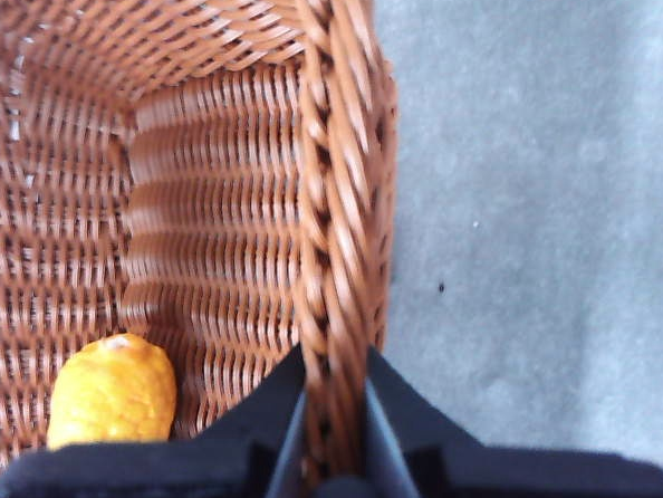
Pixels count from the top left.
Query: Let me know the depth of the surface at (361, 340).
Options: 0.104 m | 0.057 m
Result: 0.104 m
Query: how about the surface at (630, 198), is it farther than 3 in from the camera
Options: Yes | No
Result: Yes
